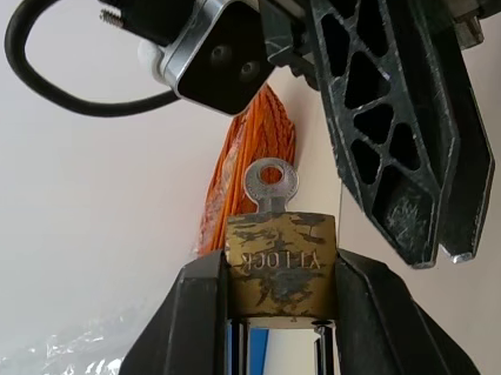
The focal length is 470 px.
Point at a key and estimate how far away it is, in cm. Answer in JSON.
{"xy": [269, 185], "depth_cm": 10.5}
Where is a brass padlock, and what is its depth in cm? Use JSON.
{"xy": [281, 262], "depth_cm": 9.5}
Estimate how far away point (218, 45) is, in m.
0.166
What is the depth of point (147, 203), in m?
0.735
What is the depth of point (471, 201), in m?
0.102
